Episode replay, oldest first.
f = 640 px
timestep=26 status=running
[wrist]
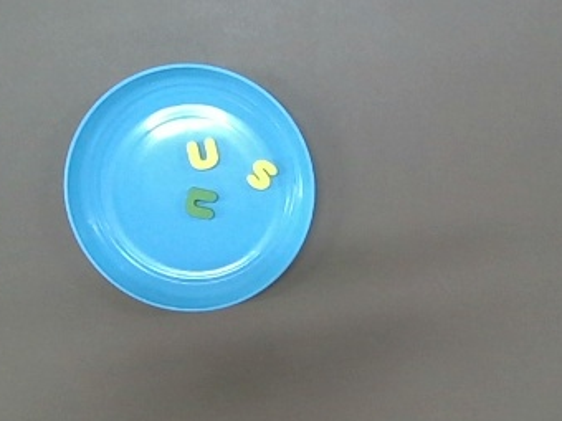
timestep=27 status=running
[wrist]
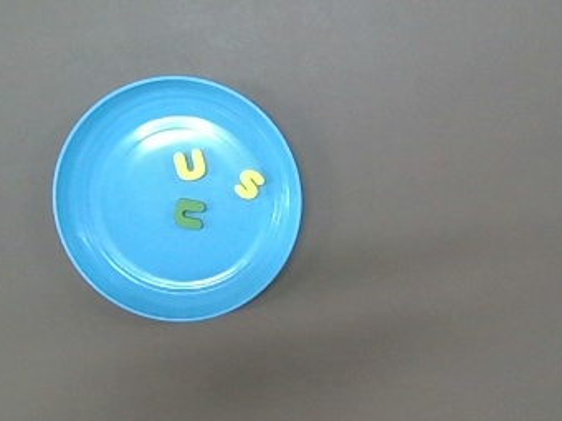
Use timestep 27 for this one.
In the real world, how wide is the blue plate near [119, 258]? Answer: Roughly 198 millimeters.
